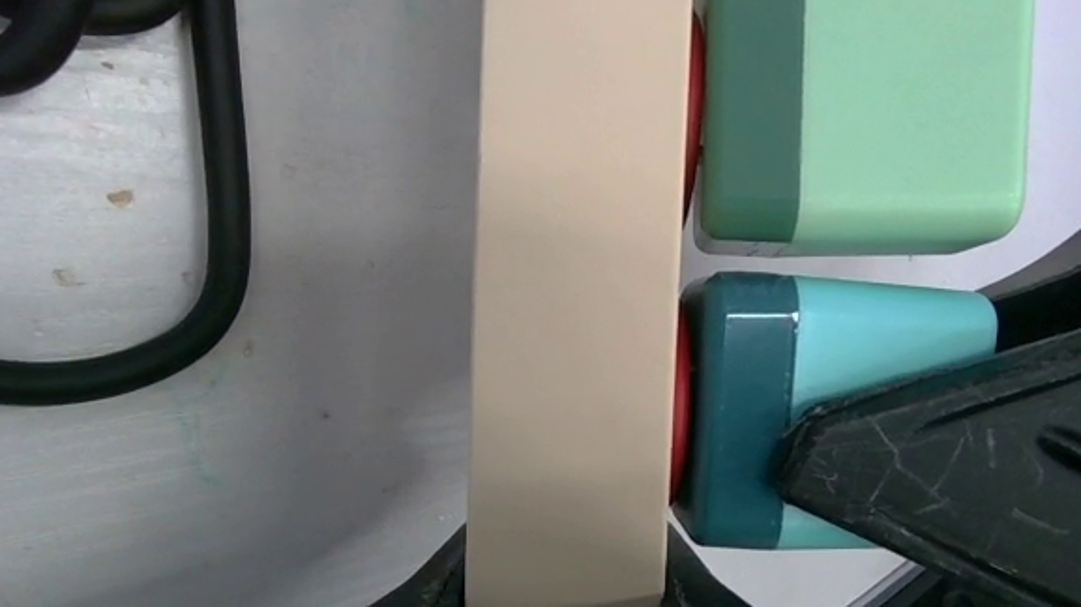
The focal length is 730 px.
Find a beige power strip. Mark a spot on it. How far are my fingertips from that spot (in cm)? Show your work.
Where the fingertips would meet: at (571, 529), depth ~ 14.8 cm
Beige power strip: at (585, 29), depth ~ 9.1 cm
Ahead = object depth - fingertip depth = 9.1 - 14.8 = -5.7 cm
Right of the fingertips ~ 0.5 cm
Down from the fingertips ~ -7.2 cm
Distance = sqrt(ahead**2 + right**2 + down**2) = sqrt((-5.7)**2 + 0.5**2 + (-7.2)**2) = 9.2 cm
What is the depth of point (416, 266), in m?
0.156
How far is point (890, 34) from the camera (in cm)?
9.3
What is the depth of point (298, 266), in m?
0.139
